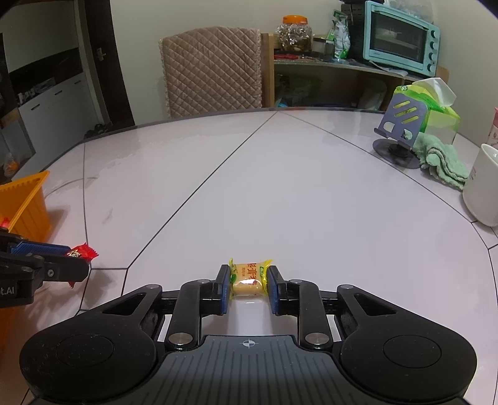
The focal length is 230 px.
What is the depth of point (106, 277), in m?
0.182
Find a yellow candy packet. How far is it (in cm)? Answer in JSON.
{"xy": [248, 277], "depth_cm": 15.1}
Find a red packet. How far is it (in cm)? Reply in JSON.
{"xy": [83, 250], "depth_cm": 14.9}
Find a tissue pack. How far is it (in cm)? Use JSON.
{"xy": [436, 127], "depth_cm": 29.9}
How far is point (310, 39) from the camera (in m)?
0.797
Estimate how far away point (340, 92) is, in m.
1.110
